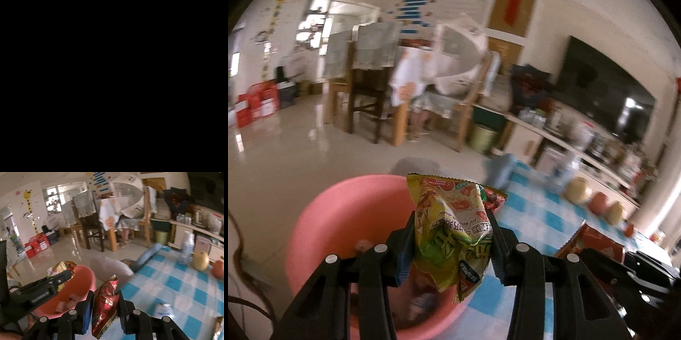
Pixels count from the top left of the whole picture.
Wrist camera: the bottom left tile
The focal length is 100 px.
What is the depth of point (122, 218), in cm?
131.1
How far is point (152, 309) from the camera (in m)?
0.219
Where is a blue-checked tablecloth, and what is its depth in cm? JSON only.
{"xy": [178, 287], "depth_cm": 24.8}
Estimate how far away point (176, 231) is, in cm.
101.3
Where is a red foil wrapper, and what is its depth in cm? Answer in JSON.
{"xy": [105, 307], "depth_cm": 9.2}
